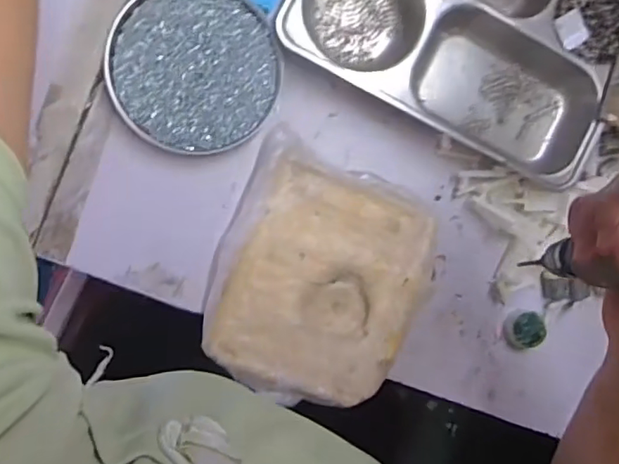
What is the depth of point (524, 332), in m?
0.49
